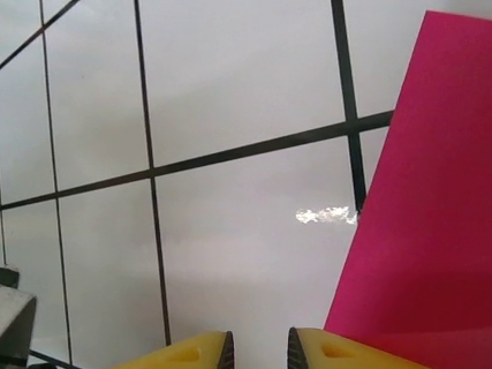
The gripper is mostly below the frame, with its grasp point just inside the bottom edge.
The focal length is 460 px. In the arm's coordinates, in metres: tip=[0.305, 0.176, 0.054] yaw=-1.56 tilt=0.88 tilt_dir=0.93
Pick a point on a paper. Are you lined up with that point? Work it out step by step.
Paper: pixel (483, 204)
Where the gripper would land, going straight down: (375, 310)
Error right in the picture ≈ 0.028 m
Error up in the picture ≈ 0.030 m
Picture right, in the arm's axes = (cos(yaw), sin(yaw)) = (cos(-1.56), sin(-1.56)) = (0.011, -1.000)
Picture up, in the arm's axes = (-sin(yaw), cos(yaw)) = (1.000, 0.011)
Move = error right × picture right + error up × picture up = 0.028 × (0.011, -1.000) + 0.030 × (1.000, 0.011) = (0.030, -0.028) m
New position = tip + move = (0.305, 0.176) + (0.030, -0.028) = (0.335, 0.148) m
Length of the move = √(0.030² + (-0.028)²) = 0.041 m
Lined up (within 0.02 m)? 0.041 ≥ 0.02, so no
